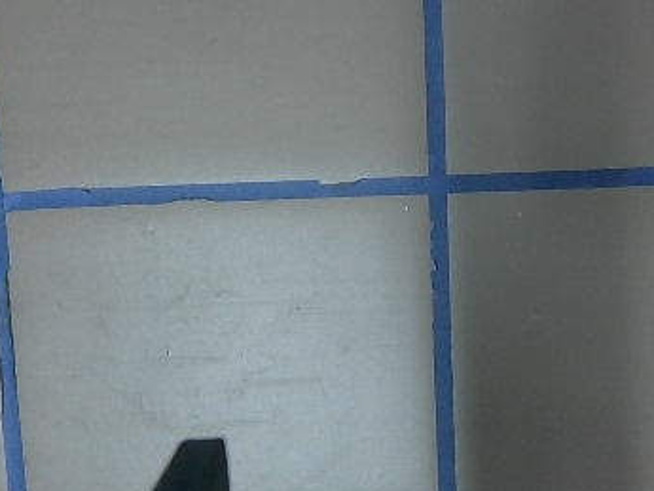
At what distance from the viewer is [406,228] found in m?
0.472

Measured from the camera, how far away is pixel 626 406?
46.8cm

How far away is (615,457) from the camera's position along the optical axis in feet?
1.546

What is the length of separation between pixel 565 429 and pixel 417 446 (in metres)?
0.081

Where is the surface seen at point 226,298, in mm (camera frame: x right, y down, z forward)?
(-53, 29, 488)

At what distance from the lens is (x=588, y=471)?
474mm

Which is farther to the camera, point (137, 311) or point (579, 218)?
point (137, 311)

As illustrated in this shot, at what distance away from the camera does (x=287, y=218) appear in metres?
0.479

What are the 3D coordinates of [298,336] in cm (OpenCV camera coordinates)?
(-1.5, 4.9, 48.5)

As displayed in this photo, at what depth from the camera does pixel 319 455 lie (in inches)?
19.33

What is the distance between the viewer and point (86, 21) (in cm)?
48.1

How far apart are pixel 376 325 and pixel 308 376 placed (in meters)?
0.047

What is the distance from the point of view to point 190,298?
490 mm

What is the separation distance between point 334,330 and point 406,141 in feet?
0.358

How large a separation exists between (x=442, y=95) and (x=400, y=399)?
16.5cm

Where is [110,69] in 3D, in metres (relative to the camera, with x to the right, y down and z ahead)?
(-0.113, -0.093, 0.482)

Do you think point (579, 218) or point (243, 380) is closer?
point (579, 218)

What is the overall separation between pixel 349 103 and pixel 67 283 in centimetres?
18.1

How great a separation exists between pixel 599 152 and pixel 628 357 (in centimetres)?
11.2

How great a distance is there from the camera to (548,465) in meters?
0.476

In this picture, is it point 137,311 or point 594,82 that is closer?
point 594,82
